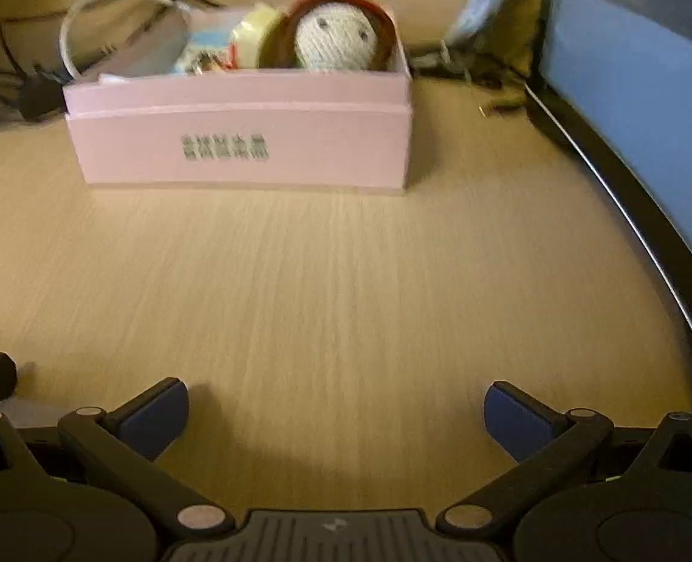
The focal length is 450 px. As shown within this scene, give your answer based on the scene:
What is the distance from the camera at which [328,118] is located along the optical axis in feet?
0.715

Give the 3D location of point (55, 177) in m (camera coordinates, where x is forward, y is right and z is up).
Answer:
(0.268, -0.203, 0.073)

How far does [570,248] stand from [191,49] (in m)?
0.299

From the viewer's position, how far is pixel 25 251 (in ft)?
0.701

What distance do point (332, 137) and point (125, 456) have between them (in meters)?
0.190

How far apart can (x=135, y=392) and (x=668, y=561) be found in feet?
0.557

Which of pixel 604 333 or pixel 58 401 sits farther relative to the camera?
pixel 604 333

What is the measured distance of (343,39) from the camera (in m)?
0.248

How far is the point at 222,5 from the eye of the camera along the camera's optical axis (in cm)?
35.3

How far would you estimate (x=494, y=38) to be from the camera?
1.179 feet

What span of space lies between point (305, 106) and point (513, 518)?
201mm

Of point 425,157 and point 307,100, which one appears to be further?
point 425,157

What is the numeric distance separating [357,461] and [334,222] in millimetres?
126

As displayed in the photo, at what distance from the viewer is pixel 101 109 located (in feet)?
0.710

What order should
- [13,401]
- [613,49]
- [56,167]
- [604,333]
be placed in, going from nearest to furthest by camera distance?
[13,401], [604,333], [613,49], [56,167]

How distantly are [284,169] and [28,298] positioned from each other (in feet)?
0.499

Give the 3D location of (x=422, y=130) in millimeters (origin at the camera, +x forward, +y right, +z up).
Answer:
(308, 54, 106)

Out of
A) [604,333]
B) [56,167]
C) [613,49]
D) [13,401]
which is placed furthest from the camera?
[56,167]

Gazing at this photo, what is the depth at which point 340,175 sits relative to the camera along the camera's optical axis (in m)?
0.242

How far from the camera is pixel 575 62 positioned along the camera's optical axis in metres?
0.255

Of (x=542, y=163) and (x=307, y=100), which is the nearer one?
(x=307, y=100)

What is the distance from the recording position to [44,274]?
20.0 cm

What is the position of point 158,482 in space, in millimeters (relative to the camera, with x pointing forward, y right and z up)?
(63, -30, -32)
